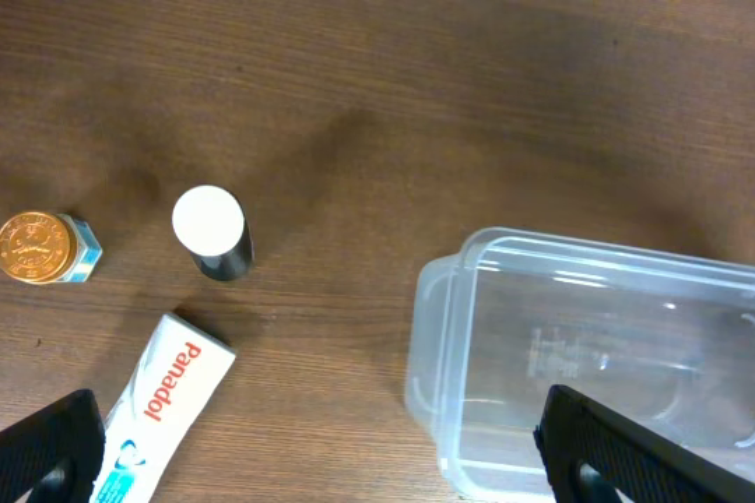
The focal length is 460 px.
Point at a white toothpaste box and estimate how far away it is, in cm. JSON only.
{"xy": [186, 361], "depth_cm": 26.8}
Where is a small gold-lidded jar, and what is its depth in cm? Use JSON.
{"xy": [49, 250], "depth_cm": 24.3}
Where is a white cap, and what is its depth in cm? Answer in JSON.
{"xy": [207, 214], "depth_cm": 19.7}
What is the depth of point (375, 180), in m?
0.323
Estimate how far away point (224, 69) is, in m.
0.315
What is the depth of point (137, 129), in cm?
30.4
